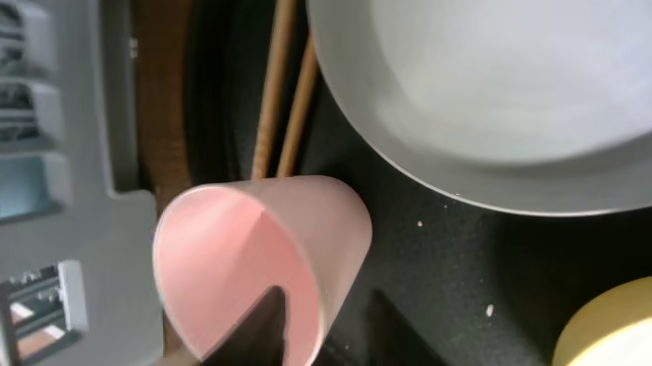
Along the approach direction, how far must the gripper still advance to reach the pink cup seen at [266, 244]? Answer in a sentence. The forward offset of the pink cup seen at [266, 244] from the gripper's fingertips along the gripper's axis is 65 mm.
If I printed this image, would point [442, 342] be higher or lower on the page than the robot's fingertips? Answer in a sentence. Point [442, 342] is lower in the image.
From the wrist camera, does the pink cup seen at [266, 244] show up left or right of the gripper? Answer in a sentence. Relative to the end effector, the pink cup seen at [266, 244] falls on the left.
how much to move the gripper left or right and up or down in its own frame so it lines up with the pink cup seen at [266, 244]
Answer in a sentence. To center the pink cup seen at [266, 244] on the tool axis, the gripper moves 29 mm left and 26 mm down.
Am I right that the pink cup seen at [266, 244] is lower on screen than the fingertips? No.
